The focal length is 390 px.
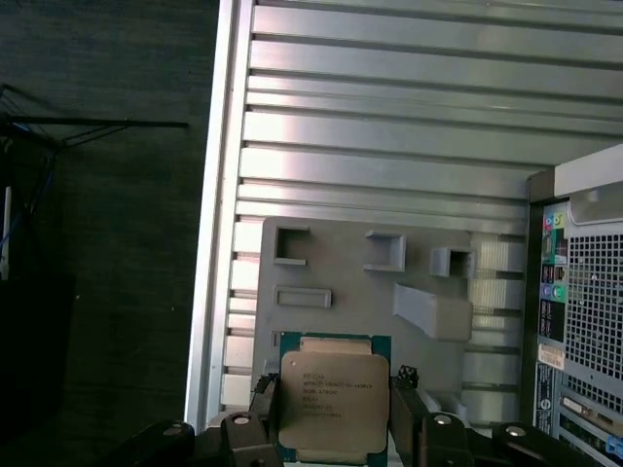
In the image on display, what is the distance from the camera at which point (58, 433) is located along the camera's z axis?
1202 mm

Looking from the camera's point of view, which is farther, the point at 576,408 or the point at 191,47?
the point at 191,47

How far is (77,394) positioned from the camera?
47.45 inches

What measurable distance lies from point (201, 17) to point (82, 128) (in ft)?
1.74

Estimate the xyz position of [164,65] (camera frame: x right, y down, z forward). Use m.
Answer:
(-0.483, -0.572, 1.264)

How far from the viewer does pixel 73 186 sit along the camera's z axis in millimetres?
1241

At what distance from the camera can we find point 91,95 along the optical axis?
1261 mm

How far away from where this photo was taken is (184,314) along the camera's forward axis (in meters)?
1.22

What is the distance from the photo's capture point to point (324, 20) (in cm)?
41.7

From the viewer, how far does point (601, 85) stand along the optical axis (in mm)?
420

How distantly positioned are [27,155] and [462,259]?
1325 millimetres

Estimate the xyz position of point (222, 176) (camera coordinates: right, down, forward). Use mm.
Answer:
(-94, -67, 413)

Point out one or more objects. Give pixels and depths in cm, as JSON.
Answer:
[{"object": "cpu", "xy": [326, 399], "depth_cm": 15.2}]

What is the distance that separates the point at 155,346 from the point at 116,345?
12.4 cm

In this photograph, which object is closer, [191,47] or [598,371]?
[598,371]

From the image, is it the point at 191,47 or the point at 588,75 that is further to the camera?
the point at 191,47

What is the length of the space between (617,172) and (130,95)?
134.2 cm

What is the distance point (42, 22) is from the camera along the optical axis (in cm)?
127.3
